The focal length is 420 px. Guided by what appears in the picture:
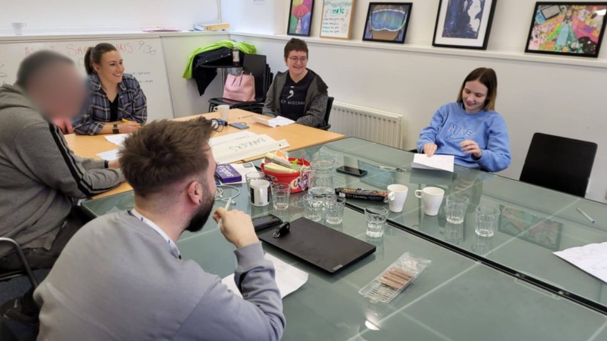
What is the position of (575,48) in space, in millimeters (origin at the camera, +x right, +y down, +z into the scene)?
(1619, -726, 2528)

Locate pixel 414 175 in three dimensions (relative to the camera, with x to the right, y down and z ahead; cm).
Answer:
(51, 2, 194)

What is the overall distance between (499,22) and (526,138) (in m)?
0.80

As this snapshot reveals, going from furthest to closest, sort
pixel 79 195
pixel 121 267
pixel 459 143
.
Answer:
pixel 459 143 → pixel 79 195 → pixel 121 267

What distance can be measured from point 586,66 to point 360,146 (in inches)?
55.1

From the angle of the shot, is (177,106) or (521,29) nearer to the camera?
(521,29)

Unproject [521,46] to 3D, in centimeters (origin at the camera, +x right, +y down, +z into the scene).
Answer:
(143, -81, 279)

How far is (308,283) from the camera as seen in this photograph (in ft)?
3.82

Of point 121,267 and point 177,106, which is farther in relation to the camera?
point 177,106

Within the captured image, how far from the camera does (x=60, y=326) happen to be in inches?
30.9

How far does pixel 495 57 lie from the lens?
9.30 feet

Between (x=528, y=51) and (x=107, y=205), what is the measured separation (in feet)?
8.58

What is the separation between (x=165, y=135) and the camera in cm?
95

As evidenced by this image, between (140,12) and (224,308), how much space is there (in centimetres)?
452

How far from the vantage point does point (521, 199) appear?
169cm

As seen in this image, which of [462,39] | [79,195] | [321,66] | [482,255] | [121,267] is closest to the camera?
[121,267]

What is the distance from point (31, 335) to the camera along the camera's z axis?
118 cm

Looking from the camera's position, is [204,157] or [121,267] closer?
[121,267]

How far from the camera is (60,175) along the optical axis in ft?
5.08

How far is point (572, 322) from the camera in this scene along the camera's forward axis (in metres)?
1.01

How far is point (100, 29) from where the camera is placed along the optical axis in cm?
433

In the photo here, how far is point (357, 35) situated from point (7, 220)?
3.11 m

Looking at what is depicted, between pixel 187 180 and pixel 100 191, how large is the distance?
3.22 feet
